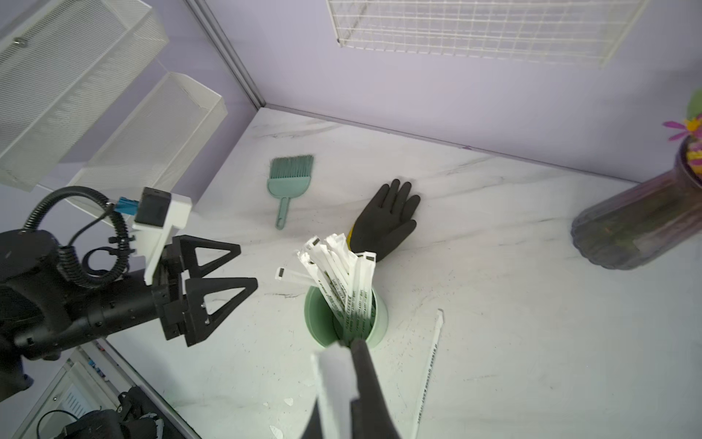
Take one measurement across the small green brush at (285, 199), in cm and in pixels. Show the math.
Physical span ≈ 18.7 cm
Edge pixels: (281, 229), (292, 157)
Apparent span = √((292 - 281)² + (229 - 157)²) = 73 px
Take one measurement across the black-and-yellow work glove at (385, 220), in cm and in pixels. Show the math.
Physical span ≈ 10.8 cm
Edge pixels: (366, 206), (406, 236)
Apparent span = √((406 - 366)² + (236 - 206)²) = 50 px
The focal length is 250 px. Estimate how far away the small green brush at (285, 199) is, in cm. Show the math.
Depth = focal length × physical span / apparent span = 250 × 18.7 / 73 = 64.0 cm
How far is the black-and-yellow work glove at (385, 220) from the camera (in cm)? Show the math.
Depth = focal length × physical span / apparent span = 250 × 10.8 / 50 = 54.0 cm
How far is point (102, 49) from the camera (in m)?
0.443
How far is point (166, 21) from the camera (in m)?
0.549
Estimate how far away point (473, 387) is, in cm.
38.7
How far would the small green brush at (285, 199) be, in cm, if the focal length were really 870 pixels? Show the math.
Depth = focal length × physical span / apparent span = 870 × 18.7 / 73 = 222.9 cm
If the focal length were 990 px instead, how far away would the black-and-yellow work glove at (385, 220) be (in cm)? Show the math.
Depth = focal length × physical span / apparent span = 990 × 10.8 / 50 = 213.8 cm
